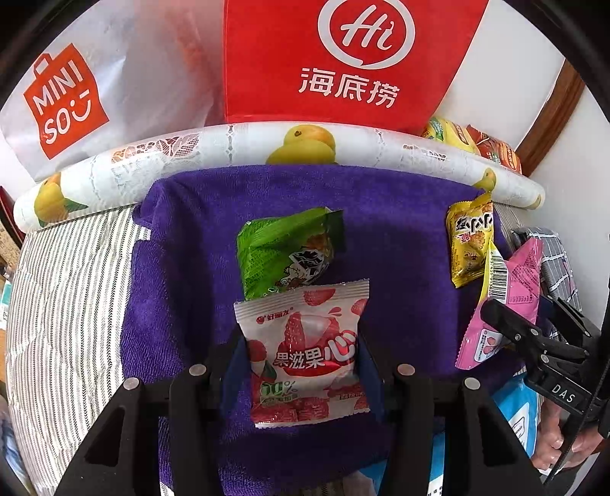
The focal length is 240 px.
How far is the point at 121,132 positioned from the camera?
0.126 meters

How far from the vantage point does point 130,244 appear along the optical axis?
0.161 meters

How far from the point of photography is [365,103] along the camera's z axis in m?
0.182

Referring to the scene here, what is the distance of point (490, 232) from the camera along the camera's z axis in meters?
0.161

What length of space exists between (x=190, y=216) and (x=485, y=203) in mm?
252

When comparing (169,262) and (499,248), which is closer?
(169,262)

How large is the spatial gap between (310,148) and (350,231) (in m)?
0.076

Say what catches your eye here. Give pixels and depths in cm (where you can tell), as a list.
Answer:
- striped mattress (65, 298)
- green snack packet (282, 256): 12.6 cm
- red Haidilao bag (343, 61)
- white strawberry snack packet (305, 351): 10.0 cm
- purple towel (400, 237): 20.0 cm

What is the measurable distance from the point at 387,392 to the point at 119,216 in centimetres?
24.4

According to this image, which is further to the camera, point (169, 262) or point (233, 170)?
point (233, 170)

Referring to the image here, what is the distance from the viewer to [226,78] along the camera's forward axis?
0.144 meters

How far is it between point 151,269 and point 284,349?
3.41 inches

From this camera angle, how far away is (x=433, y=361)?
15.2 centimetres

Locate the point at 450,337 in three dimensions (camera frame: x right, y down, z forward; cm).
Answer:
(12.8, 6.1, 16.3)

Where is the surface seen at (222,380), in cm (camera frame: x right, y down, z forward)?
(-2.7, 3.9, 7.0)

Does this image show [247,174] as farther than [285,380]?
Yes

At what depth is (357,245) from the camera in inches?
7.41

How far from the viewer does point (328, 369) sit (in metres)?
0.097
